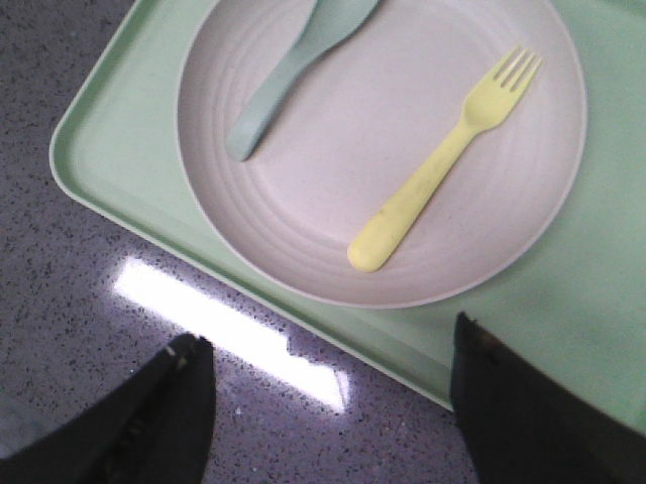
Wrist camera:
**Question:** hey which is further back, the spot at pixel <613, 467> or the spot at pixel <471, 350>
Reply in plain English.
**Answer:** That's the spot at pixel <471, 350>.

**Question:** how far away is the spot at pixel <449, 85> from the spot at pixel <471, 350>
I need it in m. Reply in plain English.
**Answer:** ~0.235 m

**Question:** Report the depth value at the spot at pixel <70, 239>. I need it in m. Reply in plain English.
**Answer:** I'd estimate 0.312 m.

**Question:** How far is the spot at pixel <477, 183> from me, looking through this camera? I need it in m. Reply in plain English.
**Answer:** It's roughly 0.292 m from the lens.

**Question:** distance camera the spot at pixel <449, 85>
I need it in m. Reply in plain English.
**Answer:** 0.301 m.

